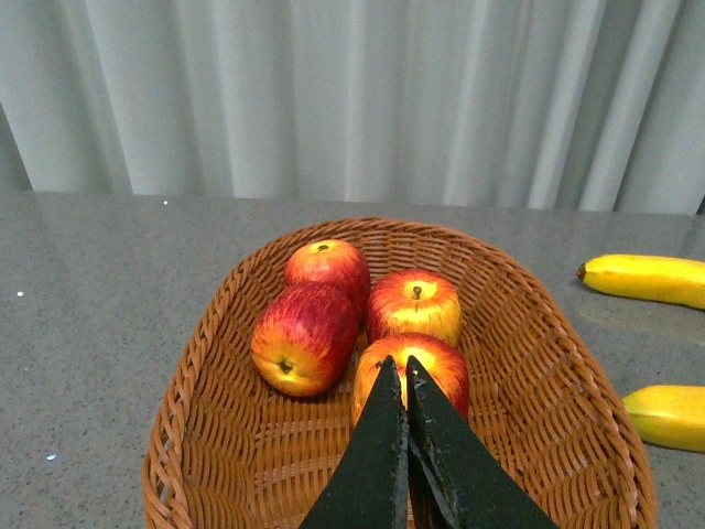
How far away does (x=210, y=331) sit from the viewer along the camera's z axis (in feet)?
0.896

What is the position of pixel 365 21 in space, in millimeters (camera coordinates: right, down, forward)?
(15, -290, 508)

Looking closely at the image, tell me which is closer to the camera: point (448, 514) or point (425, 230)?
point (448, 514)

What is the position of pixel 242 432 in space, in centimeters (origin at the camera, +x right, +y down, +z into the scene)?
(-6.5, 9.6, 26.0)

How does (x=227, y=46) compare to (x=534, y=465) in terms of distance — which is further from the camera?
(x=227, y=46)

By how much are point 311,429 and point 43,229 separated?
0.465m

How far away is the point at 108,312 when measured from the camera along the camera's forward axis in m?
0.397

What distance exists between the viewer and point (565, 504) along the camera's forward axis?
213 millimetres

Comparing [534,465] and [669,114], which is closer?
[534,465]

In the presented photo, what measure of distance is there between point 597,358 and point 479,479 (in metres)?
0.345

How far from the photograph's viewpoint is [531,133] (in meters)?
0.591

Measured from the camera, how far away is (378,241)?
409 mm

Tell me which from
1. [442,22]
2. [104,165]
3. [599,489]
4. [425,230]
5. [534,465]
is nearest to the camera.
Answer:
[599,489]

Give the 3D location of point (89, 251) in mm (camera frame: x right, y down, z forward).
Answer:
(-296, -22, 492)

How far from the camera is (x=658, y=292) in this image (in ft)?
1.359

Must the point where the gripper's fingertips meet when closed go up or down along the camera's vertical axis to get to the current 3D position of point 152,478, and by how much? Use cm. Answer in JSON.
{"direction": "down", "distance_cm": 6.8}

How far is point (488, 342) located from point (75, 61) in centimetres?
63.0

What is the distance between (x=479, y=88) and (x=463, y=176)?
0.115 meters

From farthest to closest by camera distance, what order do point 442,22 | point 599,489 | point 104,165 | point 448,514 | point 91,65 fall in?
point 104,165, point 91,65, point 442,22, point 599,489, point 448,514

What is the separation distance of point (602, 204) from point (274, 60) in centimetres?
48.6

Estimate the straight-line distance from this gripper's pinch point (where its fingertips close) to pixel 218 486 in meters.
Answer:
0.161

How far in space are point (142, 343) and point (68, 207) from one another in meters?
0.351

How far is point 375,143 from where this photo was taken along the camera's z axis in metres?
0.591

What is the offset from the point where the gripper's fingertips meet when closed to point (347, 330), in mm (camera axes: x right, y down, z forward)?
(-12, 17, 184)

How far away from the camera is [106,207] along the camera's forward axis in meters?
0.598

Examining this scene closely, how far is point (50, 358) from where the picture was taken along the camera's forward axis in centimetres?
34.4

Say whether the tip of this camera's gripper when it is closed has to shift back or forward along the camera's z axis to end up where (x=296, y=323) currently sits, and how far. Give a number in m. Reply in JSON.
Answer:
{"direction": "forward", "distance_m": 0.165}
